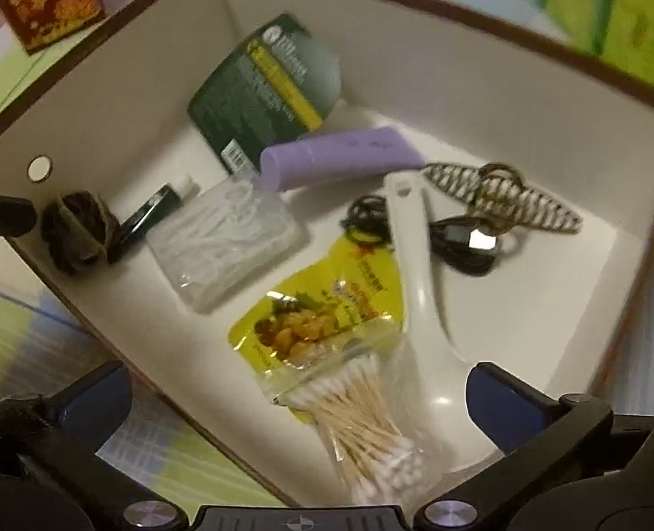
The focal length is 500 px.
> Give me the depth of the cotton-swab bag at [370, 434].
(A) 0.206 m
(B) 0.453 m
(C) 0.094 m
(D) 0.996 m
(A)
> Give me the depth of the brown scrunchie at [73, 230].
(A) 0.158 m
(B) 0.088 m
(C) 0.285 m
(C)
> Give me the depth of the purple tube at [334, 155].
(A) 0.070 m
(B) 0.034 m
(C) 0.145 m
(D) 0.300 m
(D)
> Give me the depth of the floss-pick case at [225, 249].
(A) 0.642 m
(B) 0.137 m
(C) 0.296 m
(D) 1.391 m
(C)
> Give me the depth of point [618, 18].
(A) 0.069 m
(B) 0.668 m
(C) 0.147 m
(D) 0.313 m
(D)
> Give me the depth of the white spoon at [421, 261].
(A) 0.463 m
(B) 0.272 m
(B)
